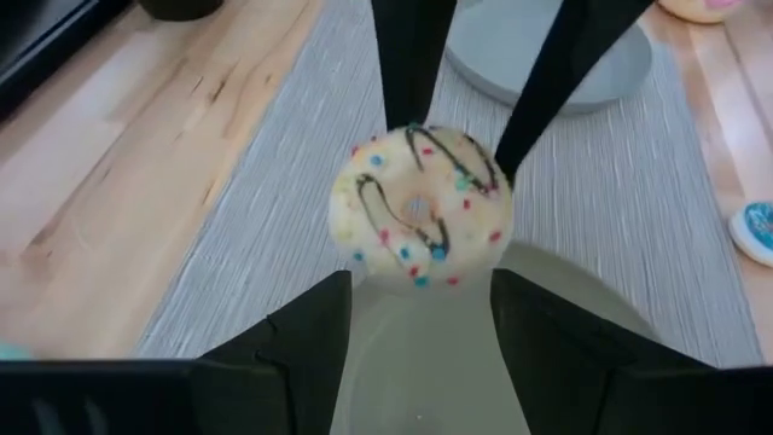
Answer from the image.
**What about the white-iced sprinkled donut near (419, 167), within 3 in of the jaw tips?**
Yes

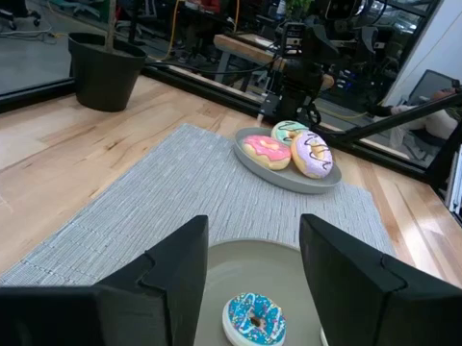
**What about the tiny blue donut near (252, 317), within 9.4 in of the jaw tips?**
Yes

